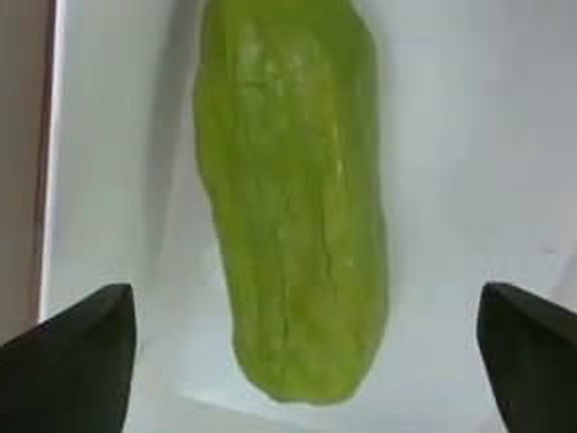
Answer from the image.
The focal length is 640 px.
i need the depth for the surface at 486,42
Measure in cm. Answer: 17.8
Which lies at the greater depth: the surface at 137,88 or the surface at 381,96? Answer: surface at 381,96
Depth to the surface at 375,100, please. Measure in cm. Answer: 18.1
Estimate the real-world distance between the surface at 137,88 and the surface at 486,42. Measure in cm. Answer: 9.5
Please give distance of the surface at 381,96 from the surface at 157,189. Measure in cm. Answer: 7.4
